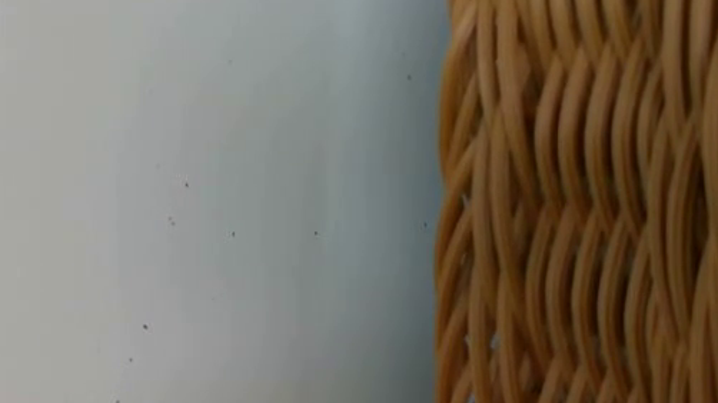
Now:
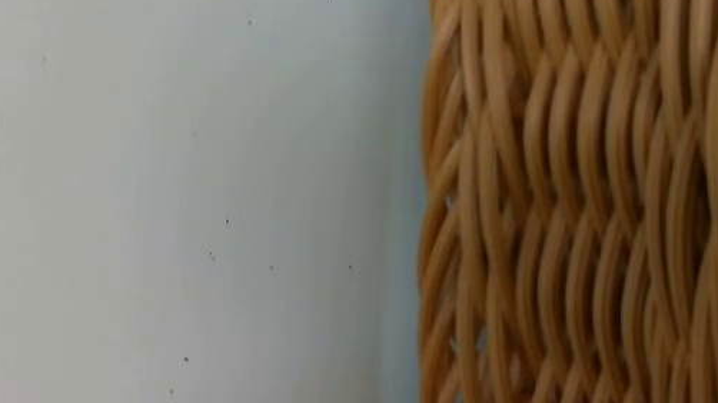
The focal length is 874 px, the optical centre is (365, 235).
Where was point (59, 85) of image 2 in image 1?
[8, 40]
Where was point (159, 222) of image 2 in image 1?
[117, 185]
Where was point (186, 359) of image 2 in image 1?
[148, 327]
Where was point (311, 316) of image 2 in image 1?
[277, 284]
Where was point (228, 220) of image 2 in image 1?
[189, 185]
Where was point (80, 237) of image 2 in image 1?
[34, 201]
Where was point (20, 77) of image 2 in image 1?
out of view
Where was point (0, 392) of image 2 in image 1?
out of view
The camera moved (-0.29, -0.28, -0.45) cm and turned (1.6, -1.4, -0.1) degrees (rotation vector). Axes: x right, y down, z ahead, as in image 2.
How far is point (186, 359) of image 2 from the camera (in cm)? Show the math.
Match in image 1: (148, 327)
Lens distortion: small
With the camera's turn undone = (148, 327) rotated by (-1.6, 1.4, 0.1) degrees = (170, 351)
Parallax in x = 170 - 186 = -16 px
Pixels from centre = 170 - 365 = -195 px
Depth = (focal length · move right - pixels from centre · move ahead) / parallax = (874 · (-0.29) - (-195) · (-0.45)) / (-16) = (-253.46 - 87.75) / (-16) = -341.21 / (-16) = 21.3 cm
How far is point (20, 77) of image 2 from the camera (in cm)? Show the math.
Match in image 1: out of view, so can't triangulate
Estimated depth ≈ 17.5 cm
